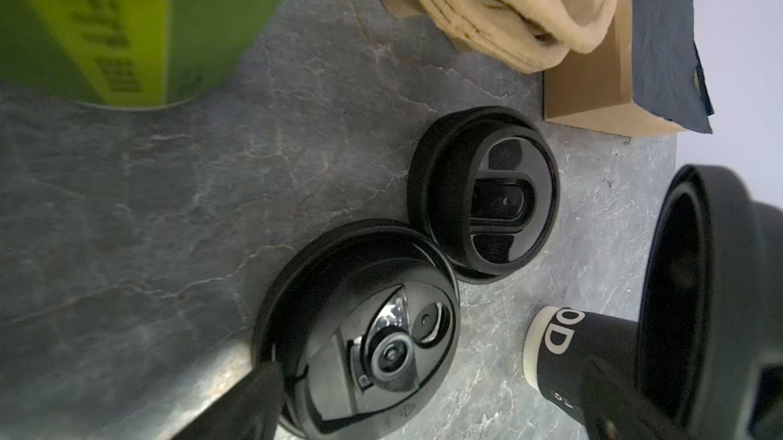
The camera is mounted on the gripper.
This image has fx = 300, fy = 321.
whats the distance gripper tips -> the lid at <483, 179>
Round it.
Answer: That's about 3 in.
